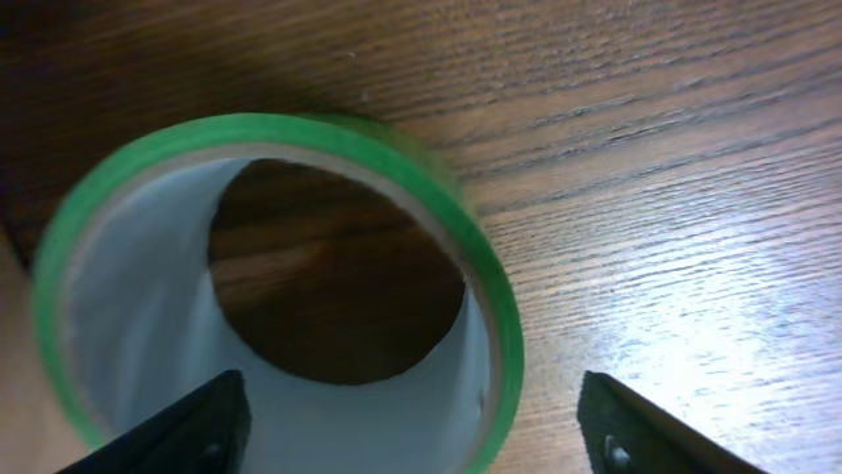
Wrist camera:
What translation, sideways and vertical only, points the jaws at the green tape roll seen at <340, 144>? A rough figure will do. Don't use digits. one centimetre left / six centimetres up
